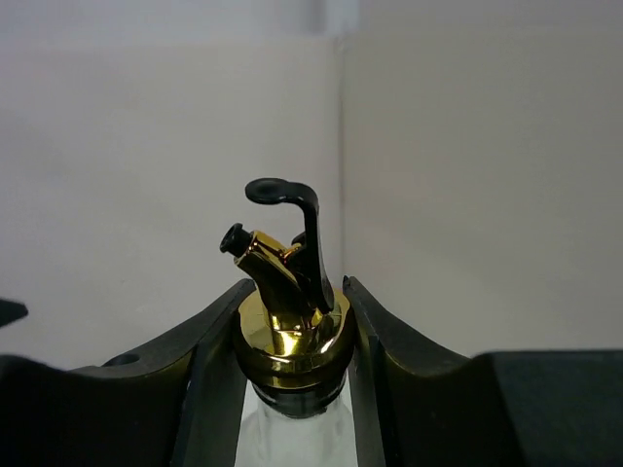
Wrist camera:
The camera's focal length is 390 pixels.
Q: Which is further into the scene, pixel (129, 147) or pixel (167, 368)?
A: pixel (129, 147)
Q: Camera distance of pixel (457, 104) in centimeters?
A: 53.0
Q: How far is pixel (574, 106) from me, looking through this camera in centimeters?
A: 40.8
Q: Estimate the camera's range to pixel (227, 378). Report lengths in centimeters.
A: 9.9
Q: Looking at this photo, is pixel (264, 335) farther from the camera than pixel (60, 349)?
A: No.
